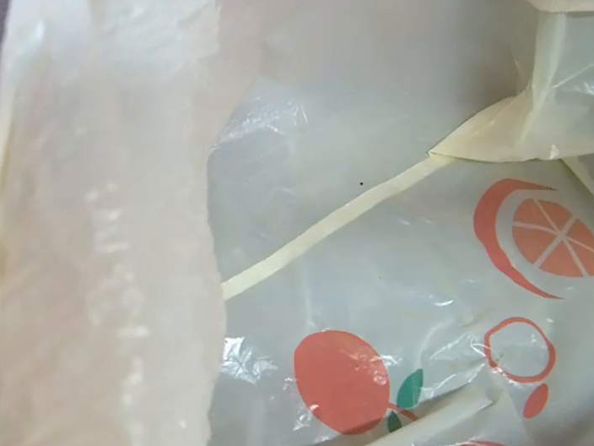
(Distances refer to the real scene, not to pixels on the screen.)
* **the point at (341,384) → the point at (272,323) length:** 3.8 cm
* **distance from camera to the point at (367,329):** 28.8 cm
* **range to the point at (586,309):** 30.9 cm
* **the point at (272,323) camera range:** 27.5 cm
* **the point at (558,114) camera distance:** 28.1 cm
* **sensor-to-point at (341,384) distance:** 27.2 cm
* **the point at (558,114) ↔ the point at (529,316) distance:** 8.4 cm
